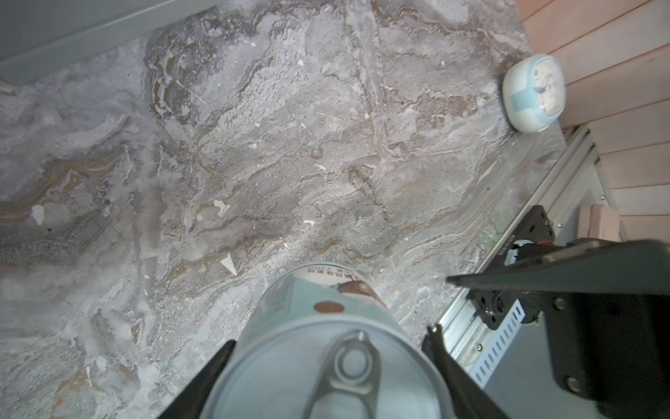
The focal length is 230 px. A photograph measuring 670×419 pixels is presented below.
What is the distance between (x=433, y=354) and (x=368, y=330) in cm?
3.5

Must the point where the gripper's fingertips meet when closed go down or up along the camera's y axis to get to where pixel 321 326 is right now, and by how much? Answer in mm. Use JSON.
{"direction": "up", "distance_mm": 22}

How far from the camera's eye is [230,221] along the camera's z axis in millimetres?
213

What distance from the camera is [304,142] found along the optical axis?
239 millimetres

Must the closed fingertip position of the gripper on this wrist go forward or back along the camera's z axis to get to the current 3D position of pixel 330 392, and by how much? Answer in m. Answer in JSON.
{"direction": "back", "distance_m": 0.027}

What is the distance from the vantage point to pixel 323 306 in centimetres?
7.4

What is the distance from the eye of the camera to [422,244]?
29.5cm

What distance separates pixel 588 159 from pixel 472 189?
324 millimetres

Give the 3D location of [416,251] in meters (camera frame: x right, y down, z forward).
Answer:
(0.109, 0.041, 0.292)

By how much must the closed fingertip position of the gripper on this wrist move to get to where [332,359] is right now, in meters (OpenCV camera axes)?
(0.002, -0.013, -0.027)

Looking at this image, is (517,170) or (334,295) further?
(517,170)

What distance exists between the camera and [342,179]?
255 mm

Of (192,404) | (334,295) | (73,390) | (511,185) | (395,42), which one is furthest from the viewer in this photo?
(511,185)

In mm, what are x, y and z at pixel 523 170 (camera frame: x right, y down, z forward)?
(312, -68, 374)

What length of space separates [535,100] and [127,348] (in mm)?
528

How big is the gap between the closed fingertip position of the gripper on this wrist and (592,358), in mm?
152

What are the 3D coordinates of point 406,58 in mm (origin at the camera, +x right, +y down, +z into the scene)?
(95, -179, 286)

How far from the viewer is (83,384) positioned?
6.88 inches

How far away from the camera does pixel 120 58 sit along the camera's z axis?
18.3 cm

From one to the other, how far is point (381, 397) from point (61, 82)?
27.2cm

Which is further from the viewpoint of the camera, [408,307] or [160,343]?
[408,307]

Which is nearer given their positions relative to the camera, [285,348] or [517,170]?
[285,348]

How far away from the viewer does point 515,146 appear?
0.37 m

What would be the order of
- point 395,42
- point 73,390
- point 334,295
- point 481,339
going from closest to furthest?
point 334,295 < point 73,390 < point 395,42 < point 481,339

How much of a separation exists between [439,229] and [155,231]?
0.31 meters

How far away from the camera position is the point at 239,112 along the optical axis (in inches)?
8.49
